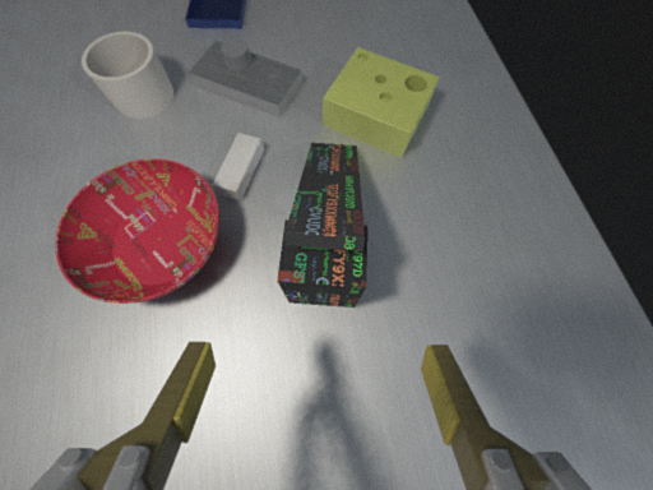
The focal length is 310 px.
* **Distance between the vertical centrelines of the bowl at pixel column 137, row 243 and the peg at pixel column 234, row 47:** 0.197 meters
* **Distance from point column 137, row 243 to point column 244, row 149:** 0.118 meters
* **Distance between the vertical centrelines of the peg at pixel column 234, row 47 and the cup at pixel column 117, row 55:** 0.101 meters
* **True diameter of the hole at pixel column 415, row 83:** 0.021 meters
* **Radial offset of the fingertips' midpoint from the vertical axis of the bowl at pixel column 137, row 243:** 0.160 meters
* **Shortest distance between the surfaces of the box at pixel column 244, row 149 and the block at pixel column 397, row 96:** 0.063 meters
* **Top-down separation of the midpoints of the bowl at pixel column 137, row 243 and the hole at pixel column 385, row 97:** 0.229 meters
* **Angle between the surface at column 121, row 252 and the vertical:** 90°
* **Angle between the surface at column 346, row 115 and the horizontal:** 89°
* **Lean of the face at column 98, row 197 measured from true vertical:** 25°
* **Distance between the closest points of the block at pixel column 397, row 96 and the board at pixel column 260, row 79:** 0.042 meters
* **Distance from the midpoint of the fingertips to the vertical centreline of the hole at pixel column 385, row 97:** 0.227 meters
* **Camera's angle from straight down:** 21°
